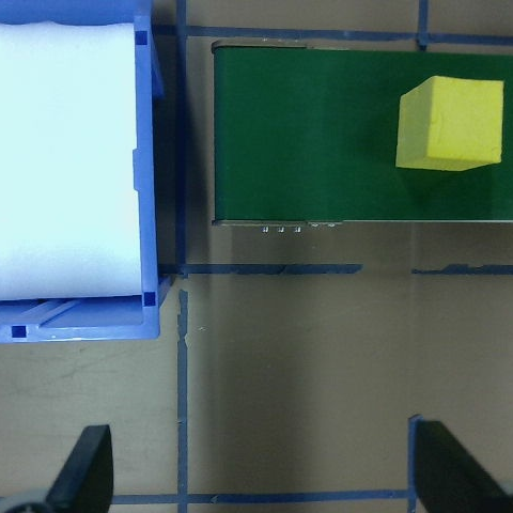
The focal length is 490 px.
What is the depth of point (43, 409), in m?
0.50
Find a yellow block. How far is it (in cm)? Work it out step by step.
Pixel: (449, 117)
Endpoints: (398, 120), (502, 127)
Size in the image = √((502 − 398)² + (127 − 120)²) = 104 px
True size ≈ 8.0 cm
Depth = focal length × true size ÷ size in the image = 490 × 8.0 ÷ 104 = 37.7 cm
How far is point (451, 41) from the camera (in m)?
0.50
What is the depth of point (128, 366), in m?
0.50
